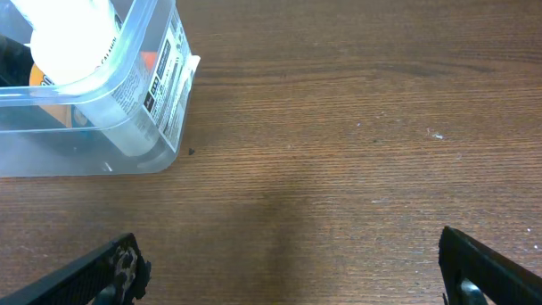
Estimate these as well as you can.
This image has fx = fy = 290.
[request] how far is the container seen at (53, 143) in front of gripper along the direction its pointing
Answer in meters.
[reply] 0.086
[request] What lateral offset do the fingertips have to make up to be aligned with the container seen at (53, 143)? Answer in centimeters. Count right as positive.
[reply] -13.7
